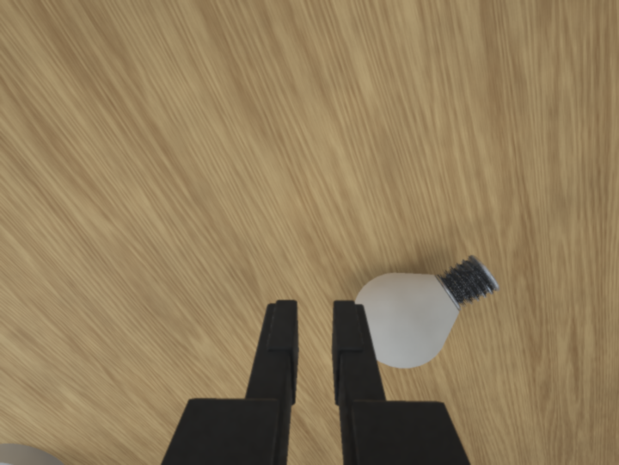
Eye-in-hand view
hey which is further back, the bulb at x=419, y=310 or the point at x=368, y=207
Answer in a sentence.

The more distant is the point at x=368, y=207.

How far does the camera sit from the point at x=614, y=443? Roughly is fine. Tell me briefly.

11 in or so.

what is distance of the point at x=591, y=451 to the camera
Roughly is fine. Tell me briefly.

Approximately 12 in.

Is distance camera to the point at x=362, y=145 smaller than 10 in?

Yes

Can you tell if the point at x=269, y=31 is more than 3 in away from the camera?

Yes

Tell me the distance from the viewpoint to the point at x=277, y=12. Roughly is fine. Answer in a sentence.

The depth is 5 in.

